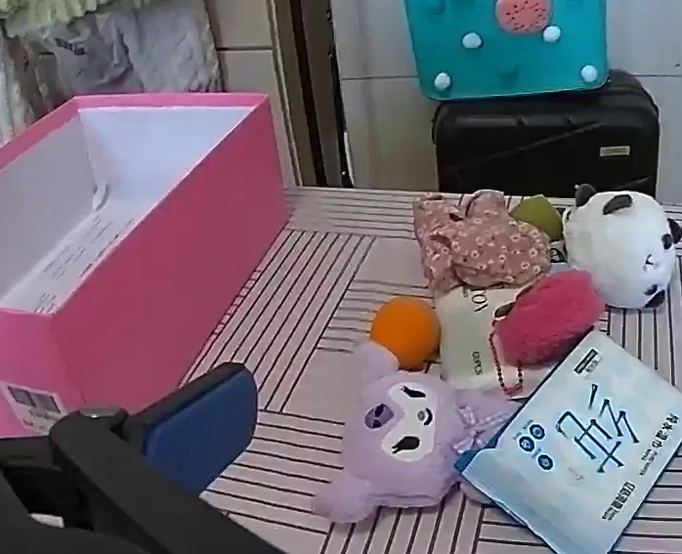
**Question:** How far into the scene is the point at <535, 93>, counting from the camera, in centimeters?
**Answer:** 106.7 cm

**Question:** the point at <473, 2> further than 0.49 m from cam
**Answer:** yep

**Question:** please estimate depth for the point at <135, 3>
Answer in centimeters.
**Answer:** 120.2 cm

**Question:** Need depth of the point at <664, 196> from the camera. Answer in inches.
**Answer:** 50.8 in

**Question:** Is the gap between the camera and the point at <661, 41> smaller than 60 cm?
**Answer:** nope

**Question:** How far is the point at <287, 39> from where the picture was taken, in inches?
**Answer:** 58.3 in

